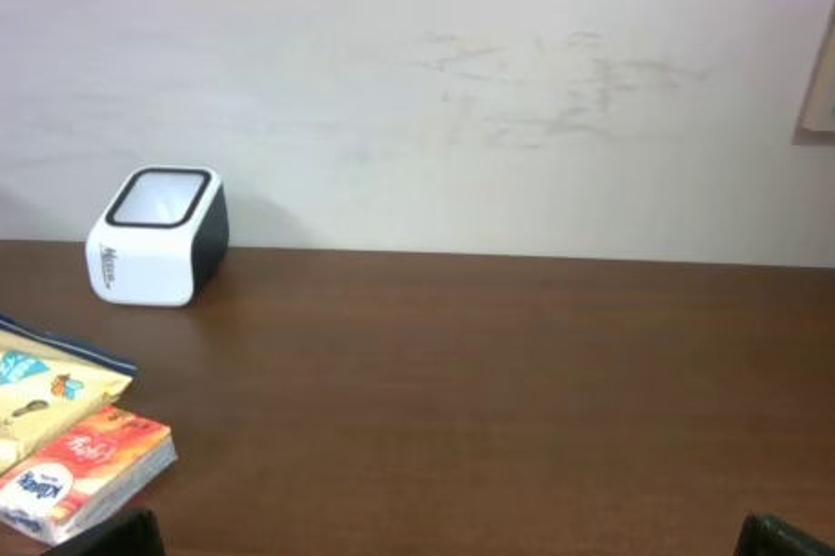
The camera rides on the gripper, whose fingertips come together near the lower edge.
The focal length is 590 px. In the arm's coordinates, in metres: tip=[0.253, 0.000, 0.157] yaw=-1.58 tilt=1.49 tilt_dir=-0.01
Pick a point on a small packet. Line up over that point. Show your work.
Small packet: at (64, 489)
Where the gripper would land: below the image
Offset right in the image: about -0.183 m
Offset up in the image: about 0.142 m
Image right, in the arm's axes = (cos(yaw), sin(yaw)) = (cos(-1.58), sin(-1.58)) = (-0.009, -1.000)
Image up, in the arm's axes = (-sin(yaw), cos(yaw)) = (1.000, -0.009)
Move = offset right * image right + offset up * image up = -0.183 * (-0.009, -1.000) + 0.142 * (1.000, -0.009) = (0.144, 0.182) m
Target = tip + move = (0.253, 0.000) + (0.144, 0.182) = (0.397, 0.182) m
Distance to move = sqrt(0.144^2 + 0.182^2) = 0.232 m
Lined up before the move (within 0.02 m)? 0.232 >= 0.02, so no
